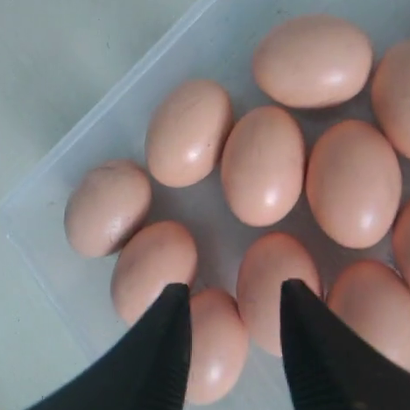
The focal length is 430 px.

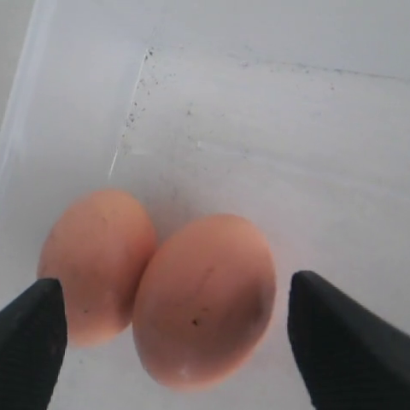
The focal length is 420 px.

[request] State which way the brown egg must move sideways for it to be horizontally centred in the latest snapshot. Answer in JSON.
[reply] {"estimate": "right"}
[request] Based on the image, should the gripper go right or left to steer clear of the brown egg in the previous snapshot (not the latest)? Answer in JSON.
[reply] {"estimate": "left"}
